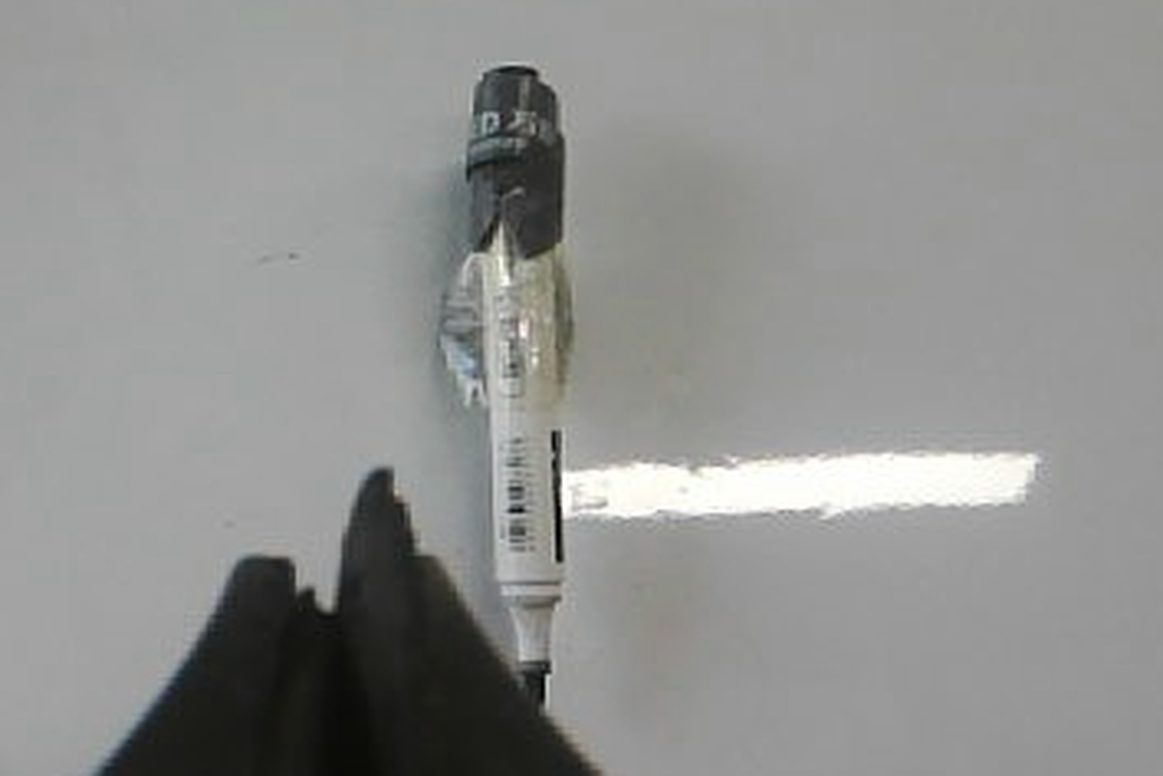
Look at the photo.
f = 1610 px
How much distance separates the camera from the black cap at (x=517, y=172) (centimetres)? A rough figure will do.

34 cm or so.

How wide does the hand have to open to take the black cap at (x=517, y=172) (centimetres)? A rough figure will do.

2 cm or so.

